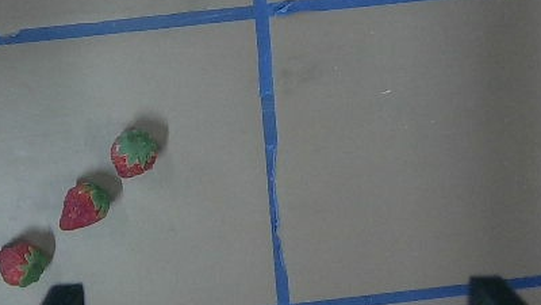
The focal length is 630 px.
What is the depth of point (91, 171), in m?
0.470
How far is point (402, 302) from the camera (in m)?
0.496
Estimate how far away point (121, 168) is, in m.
0.449
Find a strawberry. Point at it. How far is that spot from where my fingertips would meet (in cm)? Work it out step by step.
Where the fingertips would meet: at (272, 295), depth ≈ 16.0 cm
Strawberry: at (134, 148), depth ≈ 44.9 cm
Ahead = object depth - fingertip depth = 44.9 - 16.0 = 28.9 cm
Right of the fingertips ≈ -7.7 cm
Down from the fingertips ≈ -0.1 cm
Straight-line distance = √(ahead² + right² + down²) = √(28.9² + (-7.7)² + (-0.1)²) = 29.9 cm
